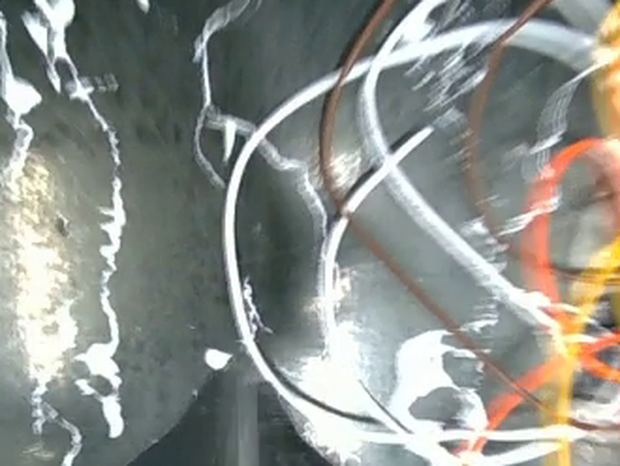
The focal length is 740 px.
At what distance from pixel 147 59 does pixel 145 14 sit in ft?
0.034

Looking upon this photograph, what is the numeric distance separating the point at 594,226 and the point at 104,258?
0.421 feet

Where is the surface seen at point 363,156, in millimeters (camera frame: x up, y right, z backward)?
(19, 13, -189)

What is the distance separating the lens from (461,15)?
18.6 centimetres

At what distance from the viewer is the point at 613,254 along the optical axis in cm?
20.0

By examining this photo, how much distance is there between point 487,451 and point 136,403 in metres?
0.099

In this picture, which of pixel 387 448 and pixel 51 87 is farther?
pixel 387 448

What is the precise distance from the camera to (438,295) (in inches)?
7.76

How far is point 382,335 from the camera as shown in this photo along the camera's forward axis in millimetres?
197

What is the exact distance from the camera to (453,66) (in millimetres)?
188

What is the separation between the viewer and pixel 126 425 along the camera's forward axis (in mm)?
194

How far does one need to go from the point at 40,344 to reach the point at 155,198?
5.0 cm

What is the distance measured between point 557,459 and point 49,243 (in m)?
0.152

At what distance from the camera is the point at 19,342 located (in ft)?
0.616

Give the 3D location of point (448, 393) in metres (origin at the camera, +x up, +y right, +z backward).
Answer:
(-0.044, 0.038, -0.202)

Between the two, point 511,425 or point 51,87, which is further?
point 511,425

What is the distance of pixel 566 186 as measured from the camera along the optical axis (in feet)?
0.642

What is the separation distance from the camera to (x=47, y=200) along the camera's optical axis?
183 mm

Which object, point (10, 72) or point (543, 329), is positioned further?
point (543, 329)

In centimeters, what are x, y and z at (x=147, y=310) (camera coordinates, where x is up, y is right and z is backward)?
(-2.1, -4.3, -19.0)

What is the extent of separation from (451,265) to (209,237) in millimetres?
64
